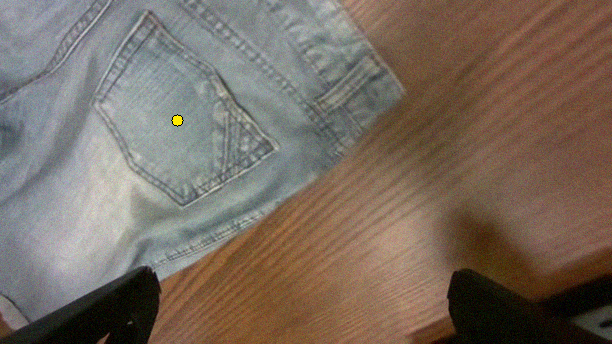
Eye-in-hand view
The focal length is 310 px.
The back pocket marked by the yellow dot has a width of 13.5 centimetres.
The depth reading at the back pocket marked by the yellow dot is 25.4 centimetres.
